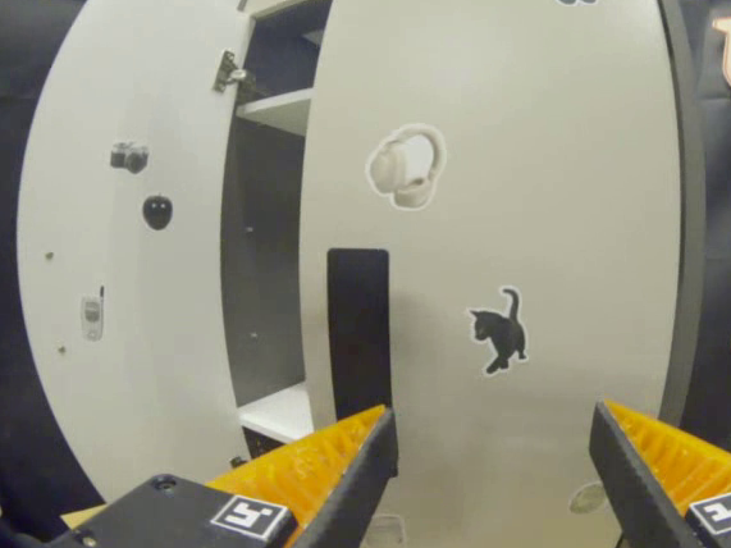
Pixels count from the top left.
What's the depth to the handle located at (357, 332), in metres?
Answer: 0.282 m
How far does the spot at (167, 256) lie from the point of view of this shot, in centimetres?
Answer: 41.3 cm
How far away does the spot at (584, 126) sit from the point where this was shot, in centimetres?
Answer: 22.2 cm
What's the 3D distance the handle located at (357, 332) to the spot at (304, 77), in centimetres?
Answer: 46.4 cm
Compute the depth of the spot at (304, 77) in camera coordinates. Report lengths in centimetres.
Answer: 54.5 cm
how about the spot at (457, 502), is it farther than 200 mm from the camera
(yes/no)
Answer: Yes
